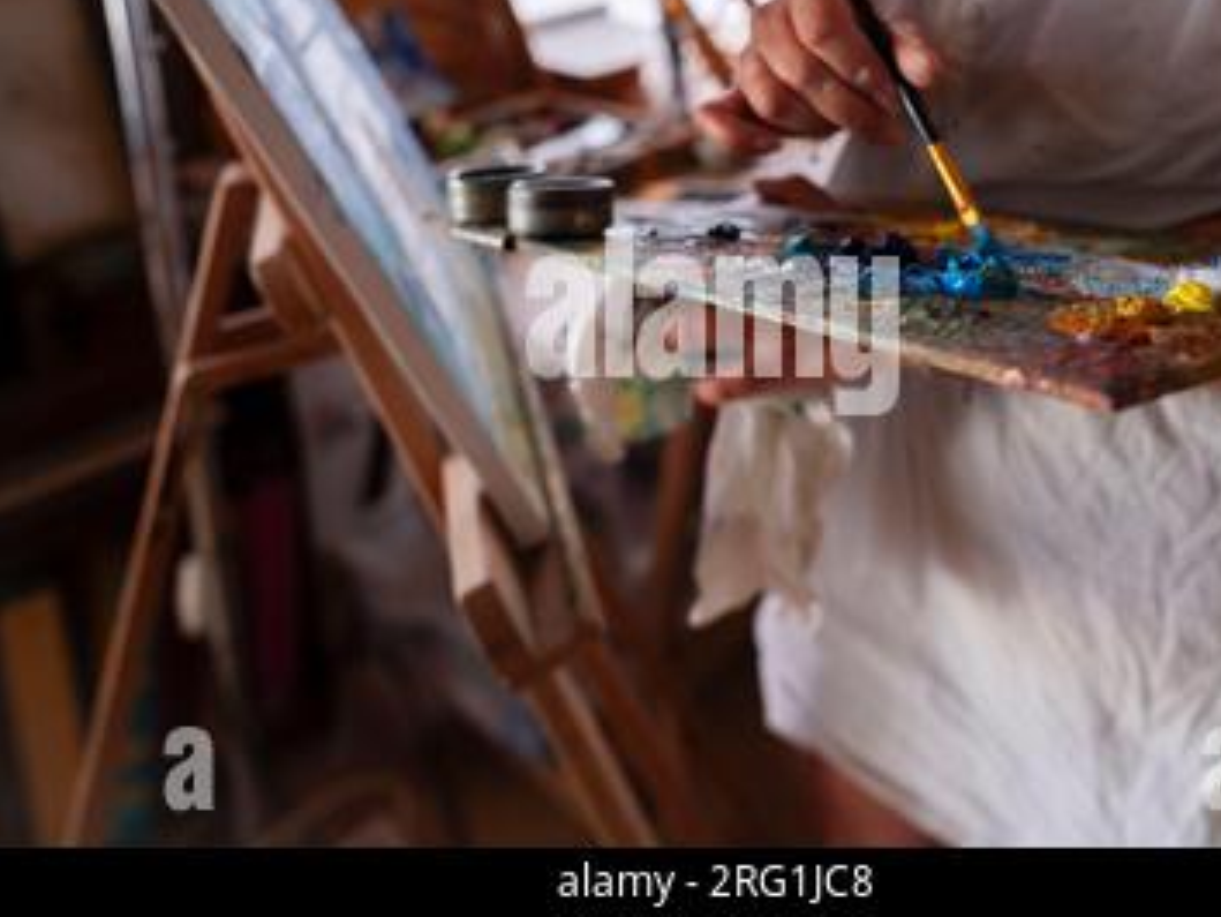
far object the paintbrush at <890, 60> vs the easel leg at <160, 479>: The easel leg.
object length the metal tin at <562, 205>: 44 mm.
the wooden palette depth estimate: 740 mm.
viewer distance to the metal tin at <562, 205>: 809 mm.
